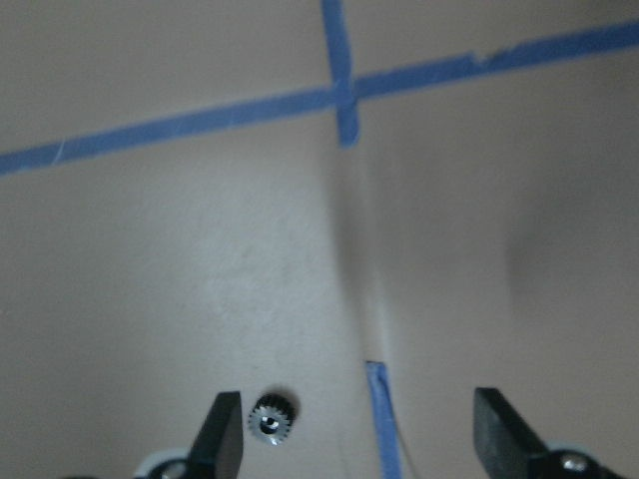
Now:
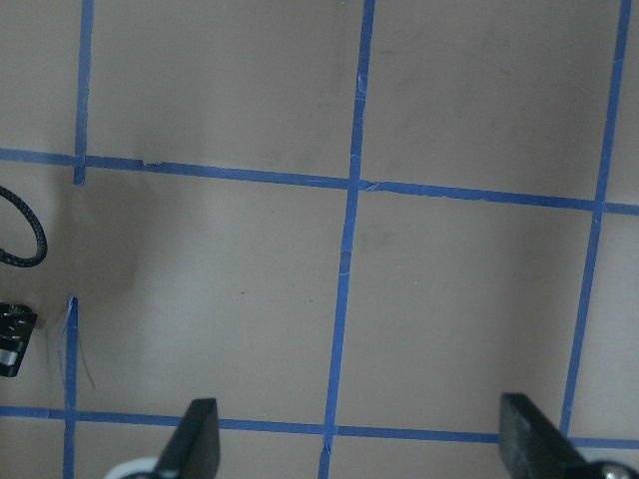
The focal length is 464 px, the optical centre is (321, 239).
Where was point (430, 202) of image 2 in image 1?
out of view
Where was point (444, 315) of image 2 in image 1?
out of view
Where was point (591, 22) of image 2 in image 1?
out of view
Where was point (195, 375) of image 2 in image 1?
out of view
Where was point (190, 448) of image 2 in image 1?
on the gripper
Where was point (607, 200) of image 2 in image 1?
out of view
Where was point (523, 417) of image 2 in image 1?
on the gripper
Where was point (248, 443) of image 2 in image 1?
out of view
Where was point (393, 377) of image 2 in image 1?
out of view
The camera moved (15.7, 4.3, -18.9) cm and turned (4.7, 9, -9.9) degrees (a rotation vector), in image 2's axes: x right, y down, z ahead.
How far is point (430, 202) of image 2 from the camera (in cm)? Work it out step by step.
In image 1: out of view, so can't triangulate
Estimated depth: about 43.5 cm
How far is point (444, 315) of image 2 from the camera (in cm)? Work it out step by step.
In image 1: out of view, so can't triangulate
Estimated depth: about 44.9 cm
